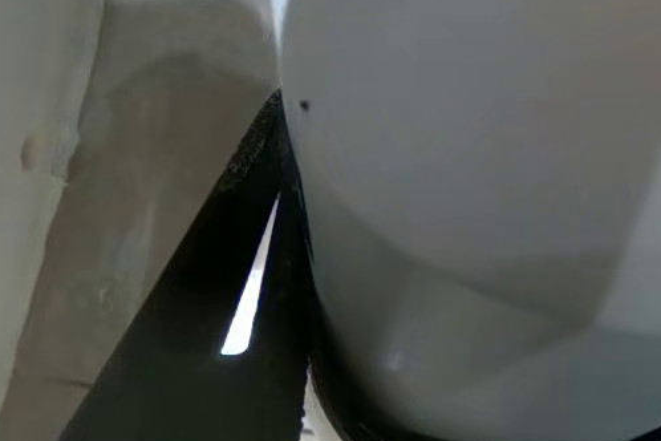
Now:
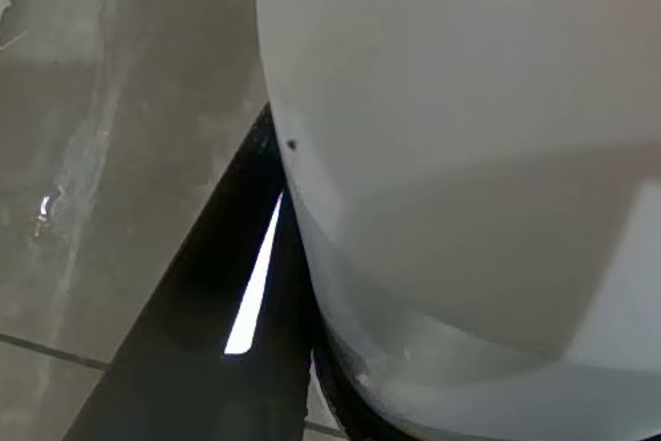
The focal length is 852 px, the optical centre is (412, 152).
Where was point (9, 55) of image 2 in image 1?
[76, 189]
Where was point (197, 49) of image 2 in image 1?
[205, 172]
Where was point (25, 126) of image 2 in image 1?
[91, 238]
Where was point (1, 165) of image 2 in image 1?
[77, 266]
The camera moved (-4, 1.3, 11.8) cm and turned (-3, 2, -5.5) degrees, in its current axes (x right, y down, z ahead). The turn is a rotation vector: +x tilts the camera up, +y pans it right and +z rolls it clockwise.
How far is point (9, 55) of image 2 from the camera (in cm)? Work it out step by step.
Same point in image 1: (76, 189)
Lens distortion: small
Without the rotation = (76, 189) rotated by (3, -2, 5.5) degrees = (41, 110)
Parallax in y = 110 - 55 = 55 px
Pixels from centre = 110 - 152 = -42 px
Depth = (focal length * move down - pixels from centre * move ahead) / parallax = (852 * 1.3 - (-42) * 11.8) / 55 = (1107.6 - (-495.6)) / 55 = 1603.2 / 55 = 29.1 cm
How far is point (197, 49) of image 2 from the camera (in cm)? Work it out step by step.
Same point in image 1: (205, 172)
Lens distortion: small
Without the rotation = (205, 172) rotated by (3, -2, 5.5) degrees = (174, 106)
Parallax in y = 106 - 49 = 57 px
Pixels from centre = 106 - 152 = -46 px
Depth = (focal length * move down - pixels from centre * move ahead) / parallax = (852 * 1.3 - (-46) * 11.8) / 57 = (1107.6 - (-542.8)) / 57 = 1650.4 / 57 = 29.0 cm
